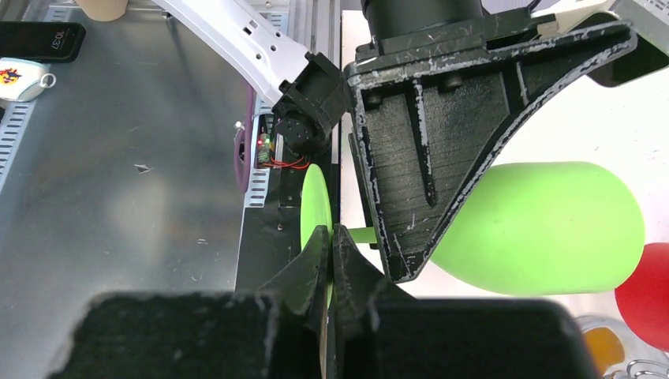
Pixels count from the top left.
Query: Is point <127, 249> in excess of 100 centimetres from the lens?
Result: no
